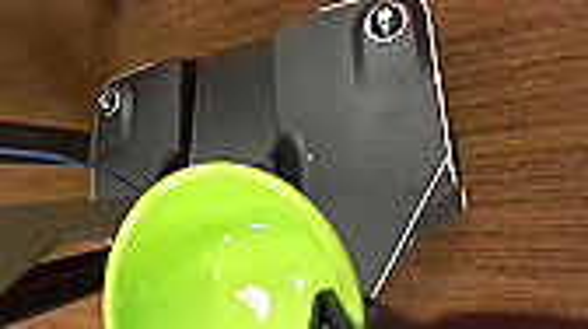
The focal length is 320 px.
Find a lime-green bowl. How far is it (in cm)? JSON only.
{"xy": [222, 253], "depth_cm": 16.9}
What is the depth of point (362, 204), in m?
0.41
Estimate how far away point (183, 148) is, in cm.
56.1
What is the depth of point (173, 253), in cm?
15.9
